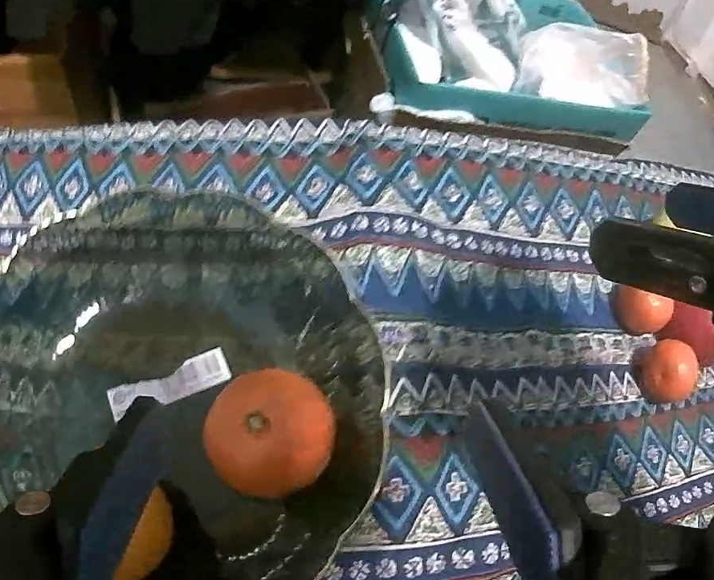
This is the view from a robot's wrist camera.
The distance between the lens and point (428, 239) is 326 mm.
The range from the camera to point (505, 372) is 303 mm.
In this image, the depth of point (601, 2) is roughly 1414 mm.
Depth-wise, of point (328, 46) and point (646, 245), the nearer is point (646, 245).
